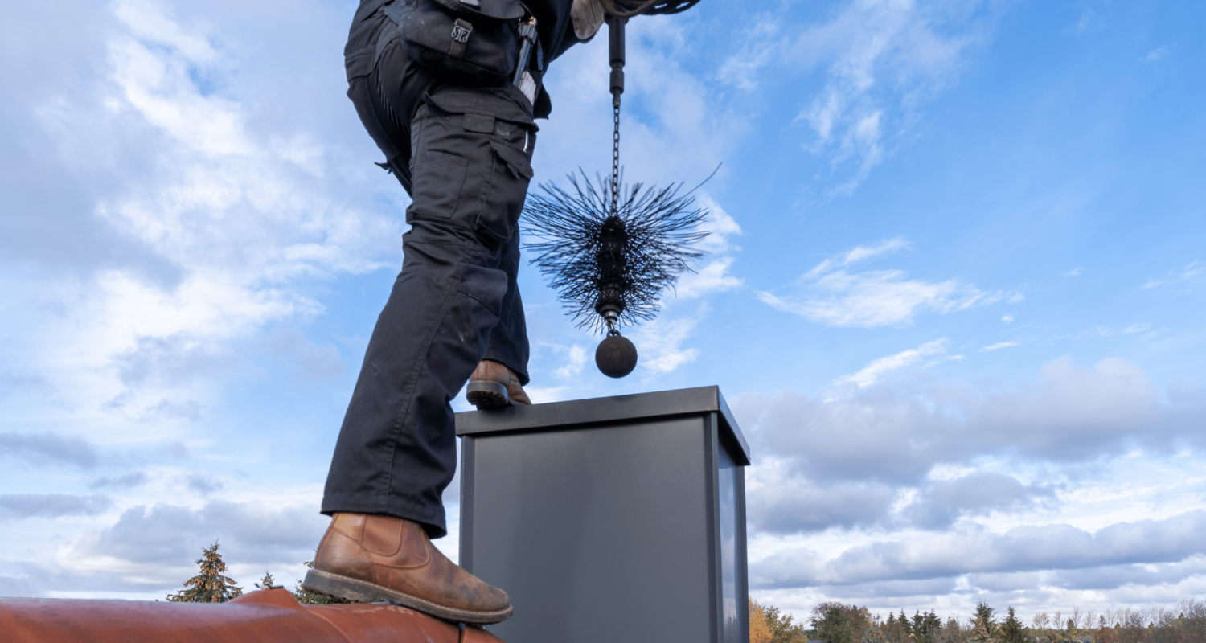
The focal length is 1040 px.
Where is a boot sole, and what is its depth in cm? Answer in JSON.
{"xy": [393, 596], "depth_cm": 148.9}
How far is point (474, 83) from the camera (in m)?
1.811
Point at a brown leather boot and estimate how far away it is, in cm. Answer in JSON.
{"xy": [400, 570], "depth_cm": 149.8}
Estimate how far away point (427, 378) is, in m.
1.585
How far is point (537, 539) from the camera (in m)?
2.232
